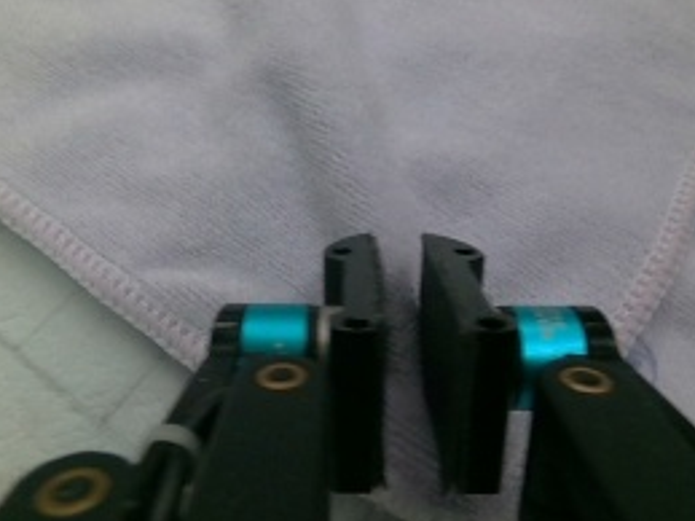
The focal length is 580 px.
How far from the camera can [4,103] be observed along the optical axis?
122 mm

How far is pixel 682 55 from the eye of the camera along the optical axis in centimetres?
16.3

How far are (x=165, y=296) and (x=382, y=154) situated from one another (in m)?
0.053

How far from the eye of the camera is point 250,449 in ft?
0.190

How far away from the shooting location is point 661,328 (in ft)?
0.346

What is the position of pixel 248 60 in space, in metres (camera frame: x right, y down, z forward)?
(-0.023, -0.046, 0.135)

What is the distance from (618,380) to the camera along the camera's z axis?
0.229ft

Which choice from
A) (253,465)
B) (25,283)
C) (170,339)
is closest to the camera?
(253,465)

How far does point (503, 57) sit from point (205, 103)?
79 mm

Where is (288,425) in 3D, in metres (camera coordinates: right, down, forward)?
(-0.006, 0.017, 0.061)

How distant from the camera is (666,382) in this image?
100mm

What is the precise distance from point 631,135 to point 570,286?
5.4 centimetres

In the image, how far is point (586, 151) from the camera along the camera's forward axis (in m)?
0.134

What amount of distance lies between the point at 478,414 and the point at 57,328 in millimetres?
82

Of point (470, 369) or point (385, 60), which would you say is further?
point (385, 60)

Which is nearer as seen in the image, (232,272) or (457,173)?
(232,272)

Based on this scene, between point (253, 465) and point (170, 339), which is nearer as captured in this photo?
point (253, 465)

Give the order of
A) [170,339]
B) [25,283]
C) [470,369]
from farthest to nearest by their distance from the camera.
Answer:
1. [25,283]
2. [170,339]
3. [470,369]

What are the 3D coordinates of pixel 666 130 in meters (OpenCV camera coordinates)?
(0.078, -0.032, 0.142)

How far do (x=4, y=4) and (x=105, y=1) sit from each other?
24 mm

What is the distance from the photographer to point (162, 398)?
0.105 meters

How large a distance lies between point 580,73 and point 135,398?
0.133 metres

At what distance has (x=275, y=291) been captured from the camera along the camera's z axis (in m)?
0.100
